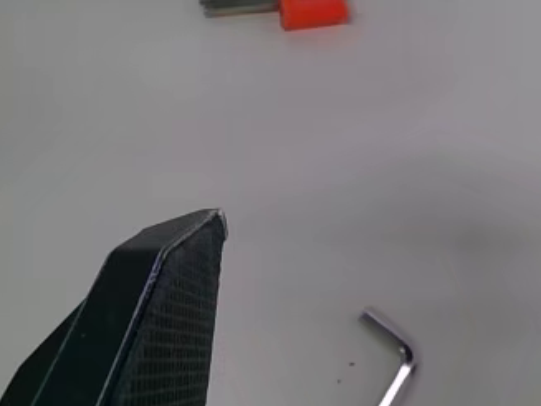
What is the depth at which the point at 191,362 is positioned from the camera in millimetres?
83

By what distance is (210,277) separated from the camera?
0.313 ft

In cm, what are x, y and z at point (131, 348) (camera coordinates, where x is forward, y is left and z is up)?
(6.5, 1.4, -1.4)

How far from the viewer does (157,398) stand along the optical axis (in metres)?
0.07

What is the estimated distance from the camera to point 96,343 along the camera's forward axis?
2.59 inches

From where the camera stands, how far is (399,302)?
224 mm

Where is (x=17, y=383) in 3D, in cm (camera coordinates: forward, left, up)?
(6.4, 2.4, -1.7)

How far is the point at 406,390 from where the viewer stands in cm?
21.3

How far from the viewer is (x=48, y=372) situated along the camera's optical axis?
64mm

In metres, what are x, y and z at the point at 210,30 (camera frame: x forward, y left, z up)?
(0.279, 0.025, 0.073)

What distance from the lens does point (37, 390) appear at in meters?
0.06

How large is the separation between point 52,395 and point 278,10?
0.25 meters

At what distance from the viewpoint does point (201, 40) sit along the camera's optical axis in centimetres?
27.6
